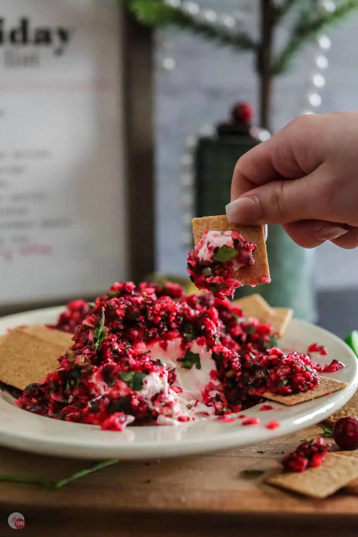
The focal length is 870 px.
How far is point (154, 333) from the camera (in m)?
0.56
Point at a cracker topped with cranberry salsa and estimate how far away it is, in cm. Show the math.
Position in the image: (227, 255)
Edges: (194, 244), (268, 269)
Apparent size = sqrt((268 - 194)^2 + (269 - 244)^2) = 78 px
True size ≈ 4.8 cm
Distance from the camera = focal length * true size / apparent size = 870 * 4.8 / 78 = 53.5 cm
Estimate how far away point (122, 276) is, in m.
1.01
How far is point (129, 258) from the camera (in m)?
1.00
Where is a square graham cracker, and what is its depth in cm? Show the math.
Position in the image: (308, 394)
Edges: (263, 397), (347, 384)
Apparent size = sqrt((347 - 263)^2 + (397 - 384)^2) = 85 px
True size ≈ 4.9 cm
Distance from the camera = focal length * true size / apparent size = 870 * 4.9 / 85 = 50.2 cm
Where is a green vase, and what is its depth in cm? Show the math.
Position in the image: (278, 241)
Edges: (199, 139), (315, 322)
Apparent size = sqrt((315 - 199)^2 + (322 - 139)^2) = 217 px
True size ≈ 20.9 cm
Distance from the camera = focal length * true size / apparent size = 870 * 20.9 / 217 = 83.8 cm
